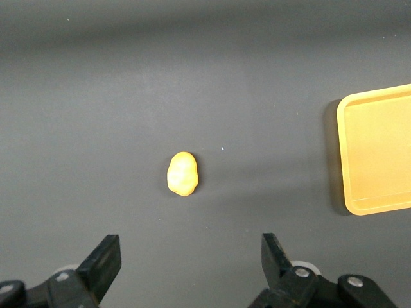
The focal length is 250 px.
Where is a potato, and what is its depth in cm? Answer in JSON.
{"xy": [182, 173], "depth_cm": 51.1}
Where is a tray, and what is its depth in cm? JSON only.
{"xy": [379, 154], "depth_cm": 54.5}
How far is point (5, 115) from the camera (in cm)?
54.1
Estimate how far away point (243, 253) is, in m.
0.586
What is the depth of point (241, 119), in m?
0.541
